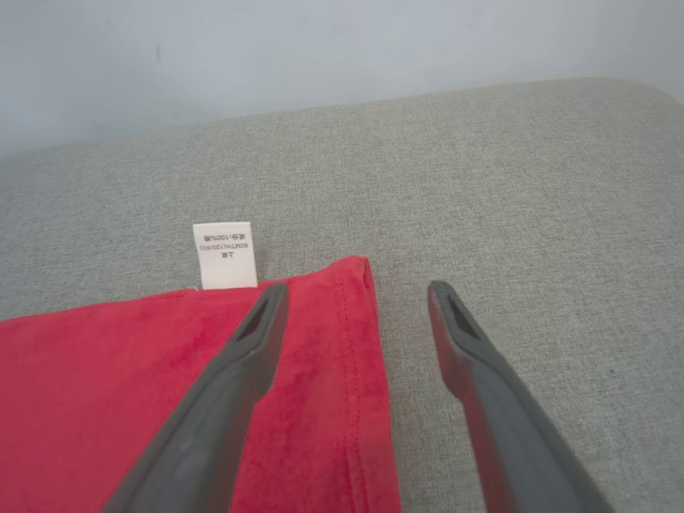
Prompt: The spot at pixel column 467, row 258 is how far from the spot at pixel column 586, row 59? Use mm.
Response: 381 mm

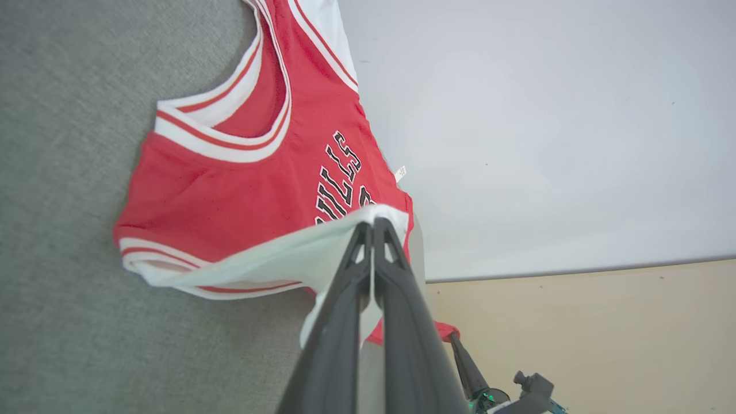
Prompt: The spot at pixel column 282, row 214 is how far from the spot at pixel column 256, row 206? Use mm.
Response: 26 mm

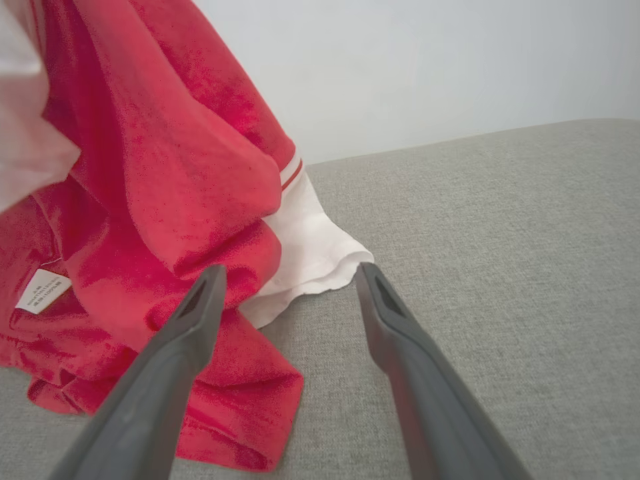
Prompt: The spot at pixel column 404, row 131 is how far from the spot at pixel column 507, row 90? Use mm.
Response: 149 mm

